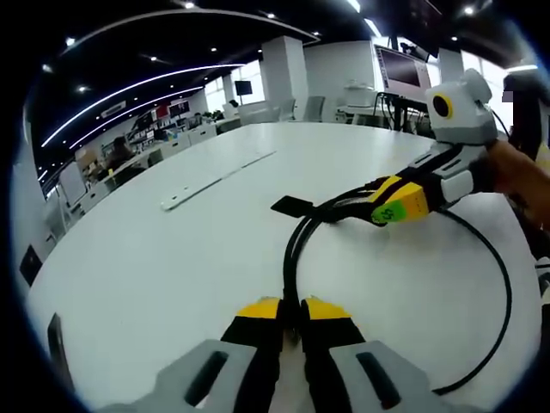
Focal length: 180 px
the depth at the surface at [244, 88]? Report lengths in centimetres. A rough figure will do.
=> 298 centimetres
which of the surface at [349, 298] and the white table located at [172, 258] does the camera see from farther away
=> the white table located at [172, 258]
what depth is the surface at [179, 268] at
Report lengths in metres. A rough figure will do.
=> 0.16 metres
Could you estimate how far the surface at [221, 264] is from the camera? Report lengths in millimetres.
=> 164 millimetres
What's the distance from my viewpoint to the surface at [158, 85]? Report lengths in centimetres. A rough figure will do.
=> 341 centimetres
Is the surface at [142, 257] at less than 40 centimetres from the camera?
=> yes
